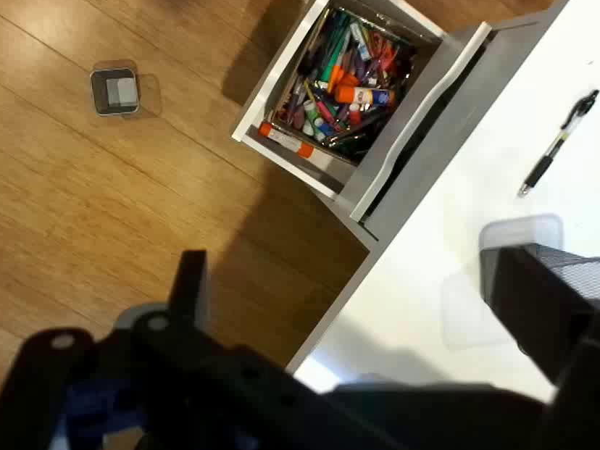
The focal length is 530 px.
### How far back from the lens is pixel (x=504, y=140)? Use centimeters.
62.7 cm

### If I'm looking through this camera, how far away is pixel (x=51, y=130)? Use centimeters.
121.2 cm

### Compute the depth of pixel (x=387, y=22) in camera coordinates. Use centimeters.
88.2 cm

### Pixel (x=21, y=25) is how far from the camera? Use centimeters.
114.0 cm

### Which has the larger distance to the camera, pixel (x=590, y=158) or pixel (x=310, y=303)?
pixel (x=310, y=303)

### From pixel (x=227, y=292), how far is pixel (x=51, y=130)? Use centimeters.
59.4 cm

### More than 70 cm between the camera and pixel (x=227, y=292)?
yes

